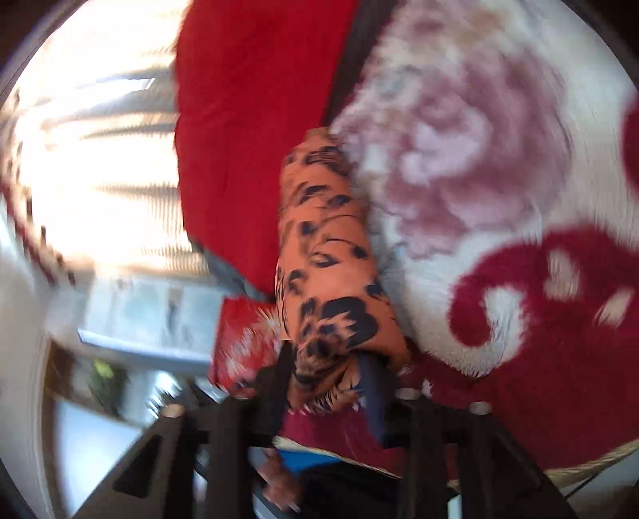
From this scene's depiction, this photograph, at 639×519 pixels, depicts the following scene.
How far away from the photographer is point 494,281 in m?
0.08

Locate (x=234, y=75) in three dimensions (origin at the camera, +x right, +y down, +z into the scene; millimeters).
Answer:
(-203, -459, 387)

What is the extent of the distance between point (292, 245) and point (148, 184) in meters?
1.11

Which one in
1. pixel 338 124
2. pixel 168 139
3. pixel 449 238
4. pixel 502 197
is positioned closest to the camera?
pixel 502 197

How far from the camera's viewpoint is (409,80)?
0.14 meters

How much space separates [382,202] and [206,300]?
1.44 metres

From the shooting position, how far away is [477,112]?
88 millimetres

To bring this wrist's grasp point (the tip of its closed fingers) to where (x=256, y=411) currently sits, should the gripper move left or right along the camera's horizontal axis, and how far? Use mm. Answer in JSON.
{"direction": "left", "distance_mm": 25}

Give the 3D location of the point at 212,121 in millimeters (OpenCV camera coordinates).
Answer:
(-294, -413, 505)

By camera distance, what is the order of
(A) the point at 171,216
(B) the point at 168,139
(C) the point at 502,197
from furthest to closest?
(A) the point at 171,216, (B) the point at 168,139, (C) the point at 502,197

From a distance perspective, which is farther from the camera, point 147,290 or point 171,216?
point 147,290

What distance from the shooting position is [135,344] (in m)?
1.08

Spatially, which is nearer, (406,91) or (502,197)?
(502,197)

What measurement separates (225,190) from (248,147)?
0.614 ft

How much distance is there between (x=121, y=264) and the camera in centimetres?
115.4

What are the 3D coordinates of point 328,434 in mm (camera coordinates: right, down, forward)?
(5, 198, 267)

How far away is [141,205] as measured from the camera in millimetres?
925

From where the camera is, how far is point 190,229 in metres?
0.92

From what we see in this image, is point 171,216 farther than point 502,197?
Yes

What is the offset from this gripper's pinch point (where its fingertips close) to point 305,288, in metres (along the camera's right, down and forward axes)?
(-0.012, -0.031, 0.013)

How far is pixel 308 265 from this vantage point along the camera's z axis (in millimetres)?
150

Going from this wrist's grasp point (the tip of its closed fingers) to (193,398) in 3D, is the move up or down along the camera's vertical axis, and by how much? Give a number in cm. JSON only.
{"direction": "down", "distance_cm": 10.0}

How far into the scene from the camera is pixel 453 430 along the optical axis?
0.06 metres

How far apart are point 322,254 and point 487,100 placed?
0.437 feet

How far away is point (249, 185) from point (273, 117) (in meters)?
0.21

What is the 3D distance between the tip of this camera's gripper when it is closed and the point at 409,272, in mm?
65

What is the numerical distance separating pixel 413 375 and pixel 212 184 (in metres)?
0.76
